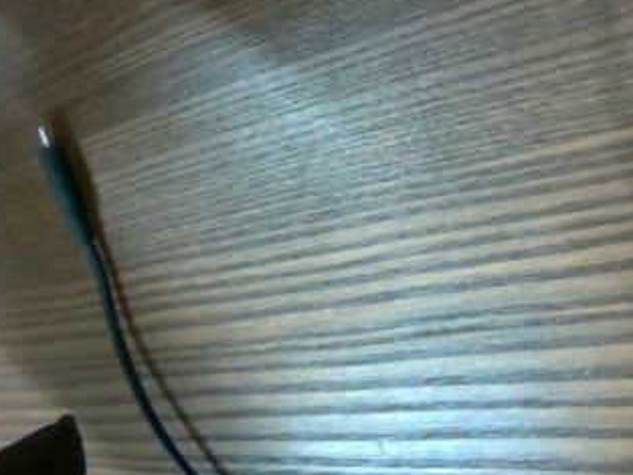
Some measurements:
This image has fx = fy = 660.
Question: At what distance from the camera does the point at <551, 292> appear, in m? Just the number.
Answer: 0.154

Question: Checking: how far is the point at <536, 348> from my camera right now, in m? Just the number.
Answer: 0.160

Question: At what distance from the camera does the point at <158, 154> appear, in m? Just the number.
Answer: 0.209

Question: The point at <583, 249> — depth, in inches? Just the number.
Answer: 5.8

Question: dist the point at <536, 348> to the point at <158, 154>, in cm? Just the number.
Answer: 12.6

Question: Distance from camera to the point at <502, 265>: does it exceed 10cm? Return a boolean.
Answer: True

